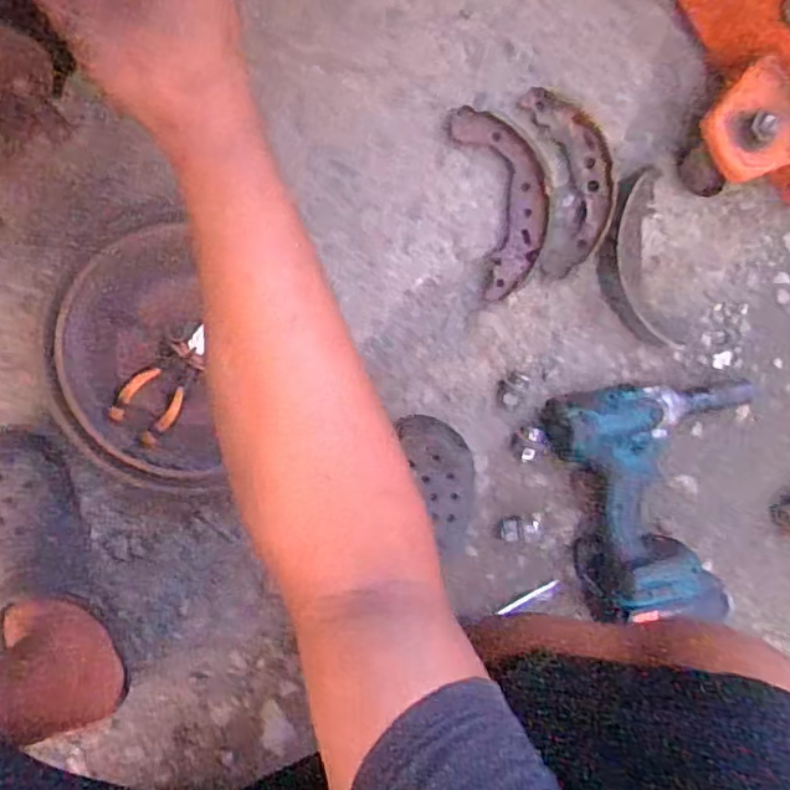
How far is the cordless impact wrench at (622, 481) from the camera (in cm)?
67.4
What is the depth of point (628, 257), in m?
0.671
